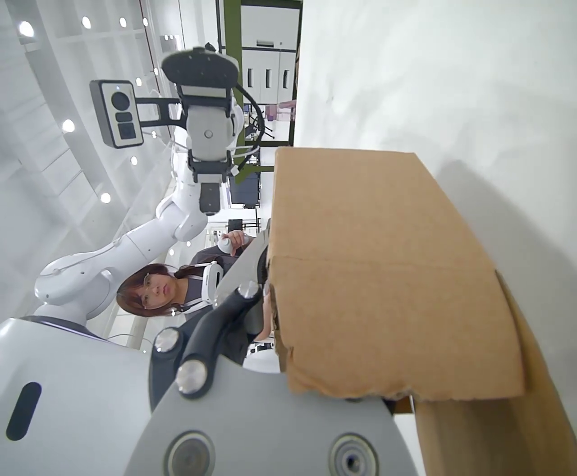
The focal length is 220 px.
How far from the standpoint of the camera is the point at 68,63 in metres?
3.597

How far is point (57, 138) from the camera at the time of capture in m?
3.507

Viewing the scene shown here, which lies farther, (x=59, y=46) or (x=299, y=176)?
(x=59, y=46)

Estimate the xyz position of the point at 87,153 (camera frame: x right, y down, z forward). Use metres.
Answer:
(-3.818, -1.473, 4.102)

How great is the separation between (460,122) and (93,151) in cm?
586.3

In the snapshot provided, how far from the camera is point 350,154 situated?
0.389 ft

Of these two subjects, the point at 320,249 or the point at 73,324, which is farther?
the point at 73,324

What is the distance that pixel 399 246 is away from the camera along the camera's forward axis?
76 millimetres

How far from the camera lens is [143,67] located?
551.0 centimetres

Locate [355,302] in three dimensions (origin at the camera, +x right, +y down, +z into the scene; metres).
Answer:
(0.023, 0.022, 0.064)

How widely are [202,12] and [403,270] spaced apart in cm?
719.7

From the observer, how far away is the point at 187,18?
488.0 cm

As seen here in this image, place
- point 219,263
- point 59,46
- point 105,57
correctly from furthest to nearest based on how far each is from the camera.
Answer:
point 105,57 → point 59,46 → point 219,263

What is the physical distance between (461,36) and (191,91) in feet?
0.640

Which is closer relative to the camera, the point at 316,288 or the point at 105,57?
the point at 316,288

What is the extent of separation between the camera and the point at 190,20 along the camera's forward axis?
4.912m

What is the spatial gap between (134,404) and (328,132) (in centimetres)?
50.6

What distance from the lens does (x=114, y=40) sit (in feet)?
14.953

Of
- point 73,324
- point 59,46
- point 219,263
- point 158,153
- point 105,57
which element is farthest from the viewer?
point 158,153

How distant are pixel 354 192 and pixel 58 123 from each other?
5515 mm

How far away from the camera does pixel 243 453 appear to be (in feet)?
0.141

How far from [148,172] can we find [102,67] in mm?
2498

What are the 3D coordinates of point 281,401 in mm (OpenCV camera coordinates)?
(1, 43, 52)
